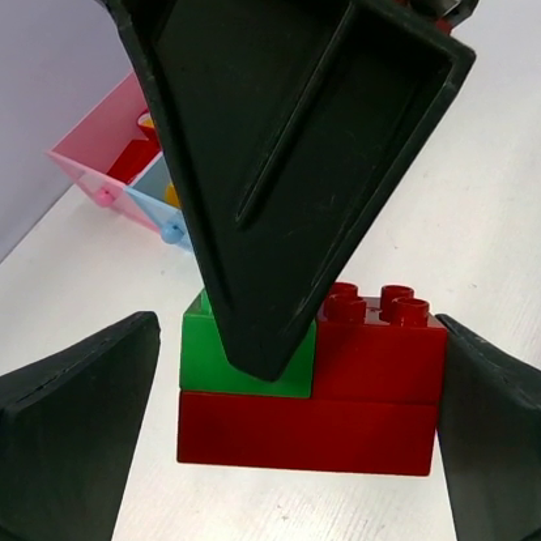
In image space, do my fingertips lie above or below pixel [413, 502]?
above
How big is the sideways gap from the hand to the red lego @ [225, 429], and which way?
14 millimeters to the left
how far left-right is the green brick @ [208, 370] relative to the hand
18 millimeters to the left
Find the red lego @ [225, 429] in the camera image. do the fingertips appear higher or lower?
higher
